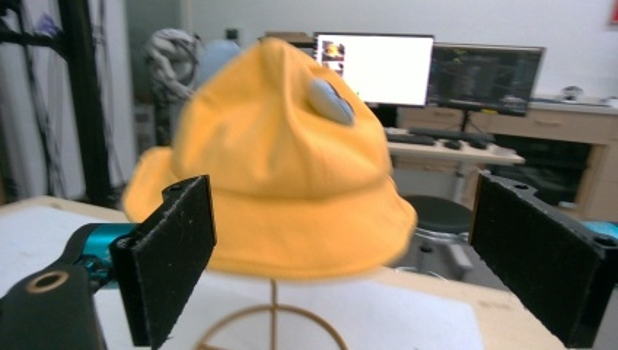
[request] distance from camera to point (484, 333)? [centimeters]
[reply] Point (484, 333) appears at a camera distance of 36.7 centimeters.
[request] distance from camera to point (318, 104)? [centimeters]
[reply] Point (318, 104) appears at a camera distance of 21.0 centimeters.
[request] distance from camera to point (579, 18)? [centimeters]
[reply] Point (579, 18) appears at a camera distance of 228.7 centimeters.
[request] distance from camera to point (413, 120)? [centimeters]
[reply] Point (413, 120) appears at a camera distance of 246.5 centimeters.
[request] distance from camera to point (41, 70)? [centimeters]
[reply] Point (41, 70) appears at a camera distance of 132.9 centimeters.
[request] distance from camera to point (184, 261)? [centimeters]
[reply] Point (184, 261) appears at a camera distance of 7.9 centimeters.
